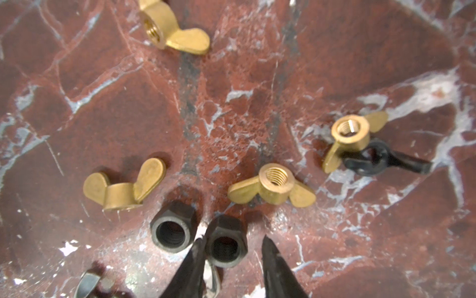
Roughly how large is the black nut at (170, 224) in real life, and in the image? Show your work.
Physical size ≈ 2.5 cm
Edges: (154, 217), (195, 236)
Size in pixels = √((195 - 154)² + (236 - 217)²) = 45 px
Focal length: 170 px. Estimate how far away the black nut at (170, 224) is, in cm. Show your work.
Depth = focal length × physical size / size in pixels = 170 × 2.5 / 45 = 9.4 cm
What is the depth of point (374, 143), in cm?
8.8
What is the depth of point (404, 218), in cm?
10.3
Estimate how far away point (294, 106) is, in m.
0.09
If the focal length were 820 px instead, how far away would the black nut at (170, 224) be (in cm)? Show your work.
Depth = focal length × physical size / size in pixels = 820 × 2.5 / 45 = 45.6 cm
